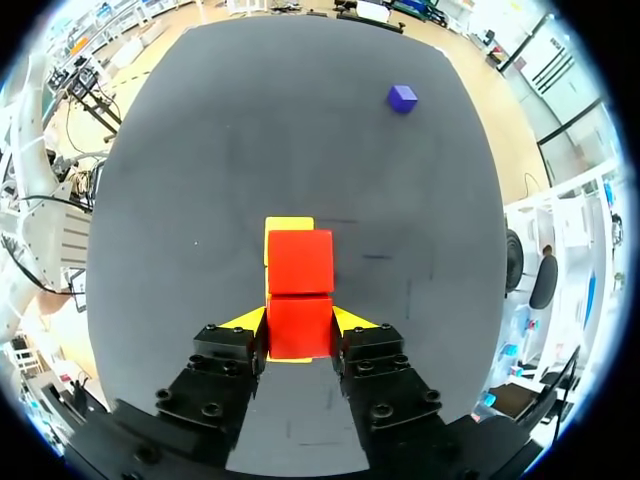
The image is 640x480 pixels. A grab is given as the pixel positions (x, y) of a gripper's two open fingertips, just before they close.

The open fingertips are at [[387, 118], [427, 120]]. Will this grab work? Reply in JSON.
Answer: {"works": false, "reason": "misses"}

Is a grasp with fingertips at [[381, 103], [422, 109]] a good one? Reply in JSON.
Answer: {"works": true}

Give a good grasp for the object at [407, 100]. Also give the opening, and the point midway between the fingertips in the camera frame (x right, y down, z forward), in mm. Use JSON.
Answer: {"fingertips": [[387, 90], [413, 112]], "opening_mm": 52, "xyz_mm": [142, -197, 248]}

